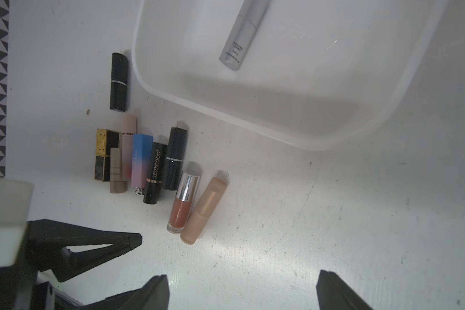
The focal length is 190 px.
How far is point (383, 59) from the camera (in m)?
0.167
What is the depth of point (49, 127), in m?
0.378
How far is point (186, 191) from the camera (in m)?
0.234
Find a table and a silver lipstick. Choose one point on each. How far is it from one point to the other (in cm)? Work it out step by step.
Table: at (328, 214), depth ≈ 18.7 cm
Silver lipstick: at (245, 31), depth ≈ 20.4 cm
Offset in the image plane ≈ 19.6 cm
Depth offset = 20.4 - 18.7 = 1.7 cm
Distance = sqrt(offset in the image plane^2 + depth offset^2) = sqrt(19.6^2 + 1.7^2) = 19.7 cm
